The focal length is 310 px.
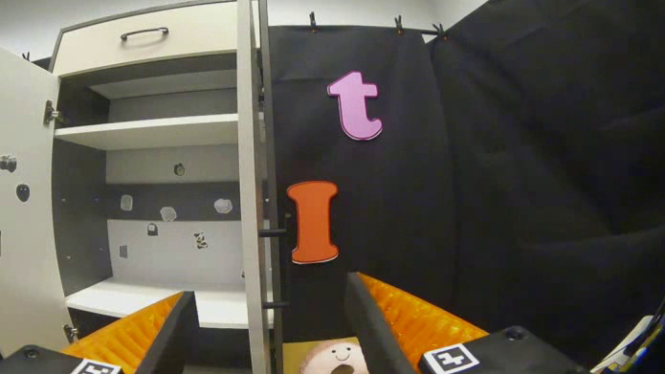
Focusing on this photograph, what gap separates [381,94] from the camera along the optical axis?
0.451 m

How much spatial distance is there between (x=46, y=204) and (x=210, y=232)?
0.190 m

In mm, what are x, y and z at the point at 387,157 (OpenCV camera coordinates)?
(83, -47, 444)

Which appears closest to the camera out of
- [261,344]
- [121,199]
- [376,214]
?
[261,344]

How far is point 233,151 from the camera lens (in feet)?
1.112

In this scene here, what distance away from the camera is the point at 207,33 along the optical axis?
0.223 m

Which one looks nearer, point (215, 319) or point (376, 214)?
point (215, 319)

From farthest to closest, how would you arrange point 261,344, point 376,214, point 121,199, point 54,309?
point 376,214 > point 121,199 > point 54,309 > point 261,344

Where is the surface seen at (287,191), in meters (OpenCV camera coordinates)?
(-0.060, 0.008, 0.412)

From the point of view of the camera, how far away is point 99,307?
0.667 feet

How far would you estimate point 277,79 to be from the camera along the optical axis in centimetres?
42.5

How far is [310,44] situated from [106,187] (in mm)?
395

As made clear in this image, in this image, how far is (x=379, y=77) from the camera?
45.4 centimetres

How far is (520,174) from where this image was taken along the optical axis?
1.194 ft

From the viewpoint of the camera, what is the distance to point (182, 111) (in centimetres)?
32.9

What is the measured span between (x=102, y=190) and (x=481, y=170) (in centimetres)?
52.0

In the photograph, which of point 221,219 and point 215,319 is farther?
point 221,219

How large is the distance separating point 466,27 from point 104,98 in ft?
1.847

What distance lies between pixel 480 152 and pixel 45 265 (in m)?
0.553

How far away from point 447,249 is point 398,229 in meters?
0.097

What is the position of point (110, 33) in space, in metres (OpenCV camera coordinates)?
(-0.209, -0.171, 0.205)

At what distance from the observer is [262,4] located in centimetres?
24.2

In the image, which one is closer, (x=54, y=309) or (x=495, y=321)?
(x=54, y=309)
